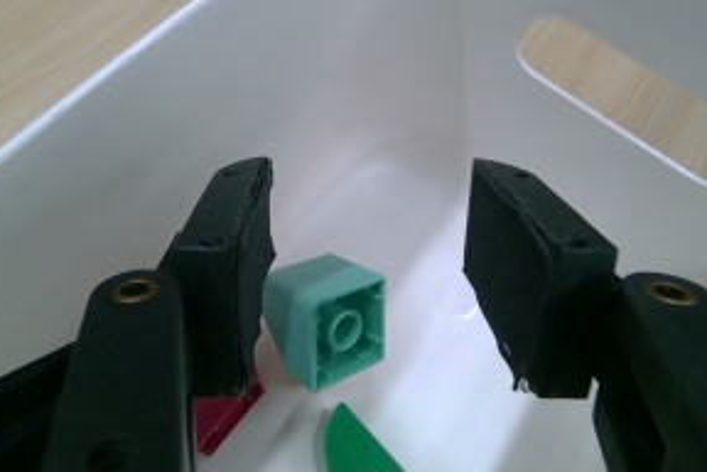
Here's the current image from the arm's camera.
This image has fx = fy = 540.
The width of the mint toy brick at (325, 293) is 38 millimetres.
Relative to the camera, the mint toy brick at (325, 293) sits at a depth of 168 millimetres.
